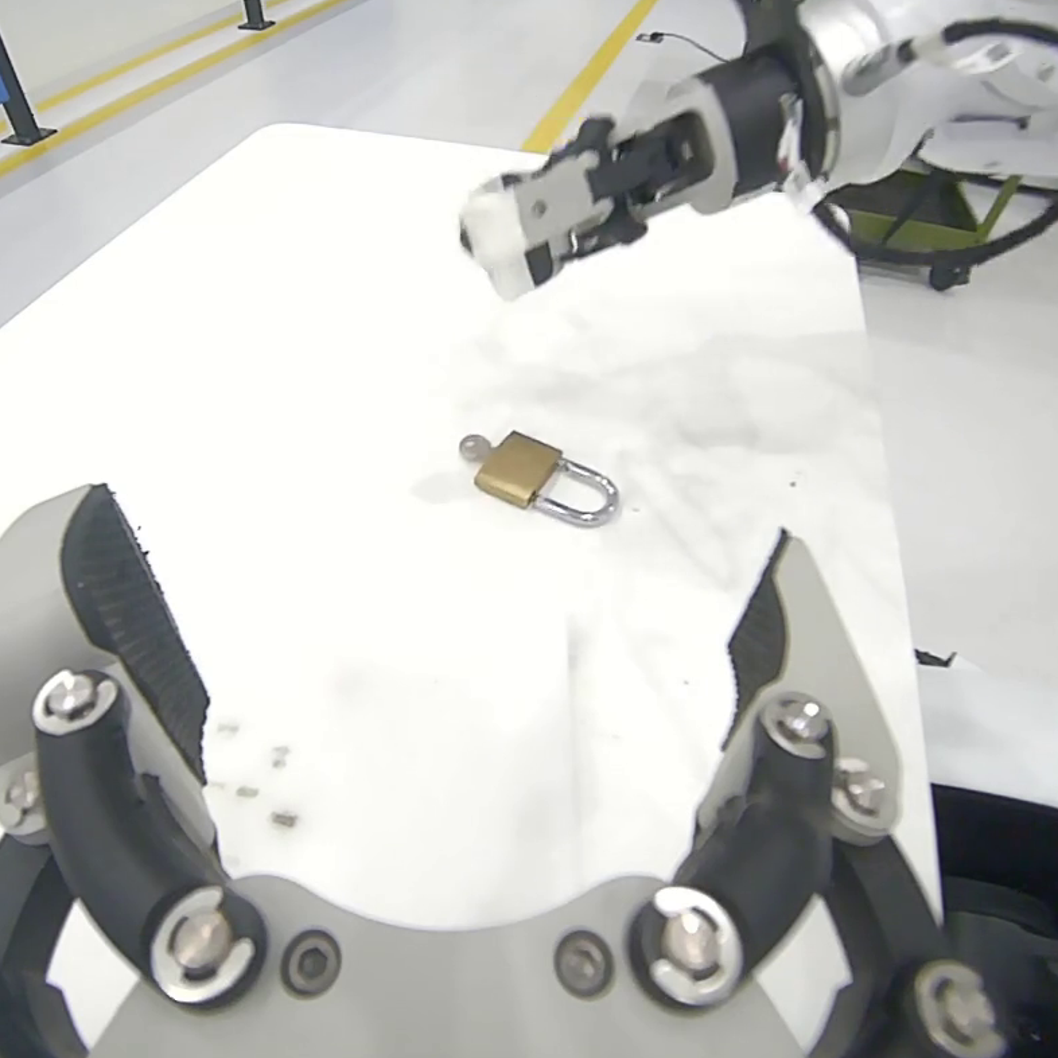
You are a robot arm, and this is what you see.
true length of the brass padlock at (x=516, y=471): 97 millimetres
